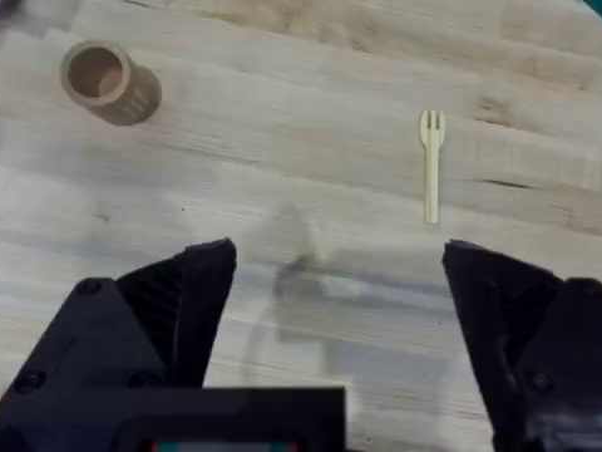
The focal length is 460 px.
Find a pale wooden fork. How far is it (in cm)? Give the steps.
Pixel: (434, 119)
Opposite edges: (433, 111), (433, 222)
Size in the image = 222 - 111 = 111 px
Real size: about 11.1 cm
Depth = focal length * real size / size in the image = 460 * 11.1 / 111 = 46.0 cm
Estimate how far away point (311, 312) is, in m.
0.433
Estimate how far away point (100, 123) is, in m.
0.433
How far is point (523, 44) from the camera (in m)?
0.470
